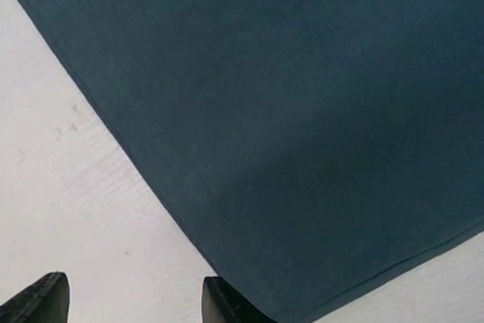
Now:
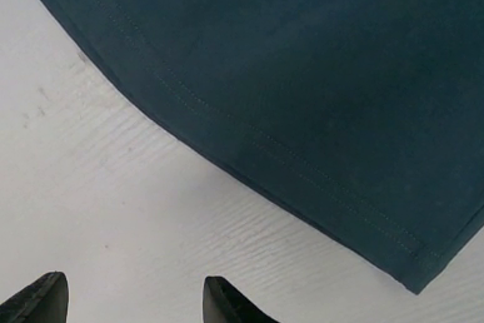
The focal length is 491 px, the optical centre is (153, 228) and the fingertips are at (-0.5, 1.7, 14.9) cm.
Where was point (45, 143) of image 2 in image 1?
[75, 155]
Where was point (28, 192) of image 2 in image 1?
[56, 200]
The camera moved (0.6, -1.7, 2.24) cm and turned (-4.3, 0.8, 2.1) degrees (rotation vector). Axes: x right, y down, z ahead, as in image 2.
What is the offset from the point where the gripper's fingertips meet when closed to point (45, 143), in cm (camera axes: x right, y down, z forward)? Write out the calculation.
Same point in image 1: (75, 155)
Lens distortion: small
Without the rotation = (75, 155) rotated by (4.3, -0.8, -2.1) degrees = (63, 120)
Parallax in y = 120 - 143 = -23 px
Pixels from centre = 120 - 228 = -108 px
Depth = (focal length * move down - pixels from centre * move ahead) / parallax = (491 * (-1.7) - (-108) * 2.24) / (-23) = (-834.7 - (-241.92)) / (-23) = -592.78 / (-23) = 25.8 cm
Right of the camera = (x - centre x) * depth / focal length = (45 - 153) * 25.8 / 491 = -5.7 cm
Down from the camera = (y - centre y) * depth / focal length = (143 - 228) * 25.8 / 491 = -4.5 cm
Offset = (right, down, depth) - fingertips = (-5.7, -4.5, 25.8) - (-0.5, 1.7, 14.9) = (-5.2, -6.2, 10.9) cm
Would closing now pinch that exact spot? no
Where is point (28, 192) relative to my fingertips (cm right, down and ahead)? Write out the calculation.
Same point in image 1: (56, 200)
Lens distortion: small
Without the rotation = (56, 200) rotated by (4.3, -0.8, -2.1) degrees = (47, 166)
Parallax in y = 166 - 192 = -26 px
Pixels from centre = 166 - 228 = -62 px
Depth = (focal length * move down - pixels from centre * move ahead) / parallax = (491 * (-1.7) - (-62) * 2.24) / (-26) = (-834.7 - (-138.88)) / (-26) = -695.82 / (-26) = 26.8 cm
Right of the camera = (x - centre x) * depth / focal length = (28 - 153) * 26.8 / 491 = -6.8 cm
Down from the camera = (y - centre y) * depth / focal length = (192 - 228) * 26.8 / 491 = -2.0 cm
Offset = (right, down, depth) - fingertips = (-6.8, -2.0, 26.8) - (-0.5, 1.7, 14.9) = (-6.3, -3.7, 11.9) cm
Would closing now pinch that exact spot? no
